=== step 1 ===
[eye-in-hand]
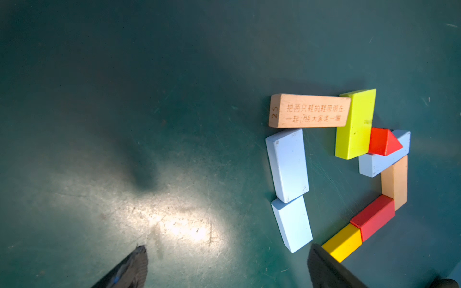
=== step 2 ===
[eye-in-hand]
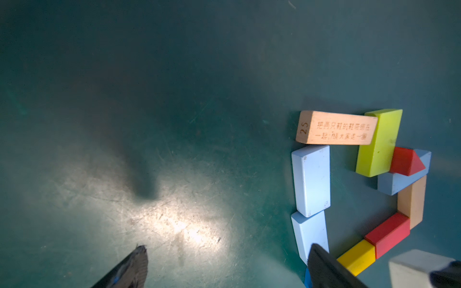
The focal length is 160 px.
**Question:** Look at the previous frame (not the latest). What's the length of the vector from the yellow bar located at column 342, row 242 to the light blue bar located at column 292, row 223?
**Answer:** About 9.4 cm, straight-line.

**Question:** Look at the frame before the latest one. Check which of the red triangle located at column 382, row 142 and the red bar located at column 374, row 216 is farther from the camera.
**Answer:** The more distant is the red bar.

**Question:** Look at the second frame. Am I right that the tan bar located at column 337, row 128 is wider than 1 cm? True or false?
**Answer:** True.

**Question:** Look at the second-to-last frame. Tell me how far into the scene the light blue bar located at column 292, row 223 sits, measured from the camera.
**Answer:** Somewhere near 16.1 cm.

